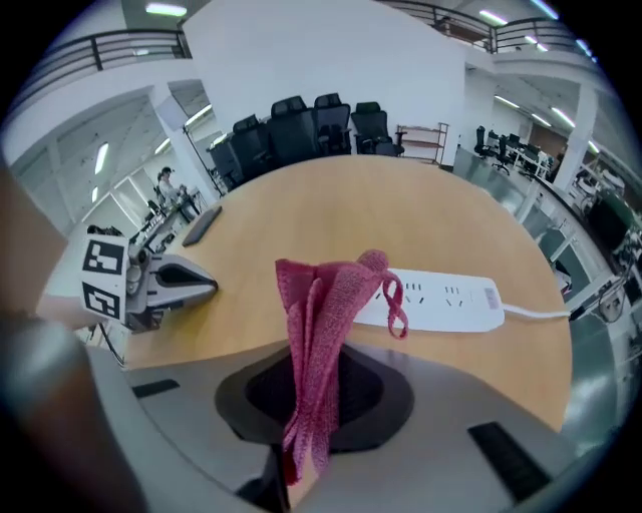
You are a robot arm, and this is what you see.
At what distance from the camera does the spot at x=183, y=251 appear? Its depth is about 33.9 cm.
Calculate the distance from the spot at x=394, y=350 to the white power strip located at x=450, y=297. About 9.4 cm.
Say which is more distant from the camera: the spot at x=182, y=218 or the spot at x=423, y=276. The spot at x=182, y=218.
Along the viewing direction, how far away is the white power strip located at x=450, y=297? Depth: 14.4 cm.
